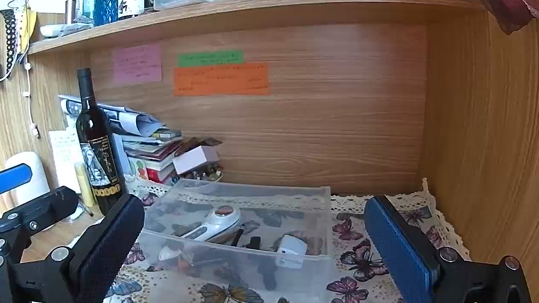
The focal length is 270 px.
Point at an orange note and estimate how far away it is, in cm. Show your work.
Position in the image: (249, 77)
Endpoints: (220, 65), (221, 94)
Size in the image = sqrt((221 - 220)^2 + (94 - 65)^2) = 29 px
Actual size: about 5.8 cm
Distance = focal length * actual size / size in the image = 270 * 5.8 / 29 = 54.0 cm
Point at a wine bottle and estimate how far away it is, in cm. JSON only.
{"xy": [106, 182], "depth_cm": 43.4}
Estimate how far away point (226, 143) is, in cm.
55.9
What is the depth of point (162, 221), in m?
0.429
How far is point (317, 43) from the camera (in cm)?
46.2
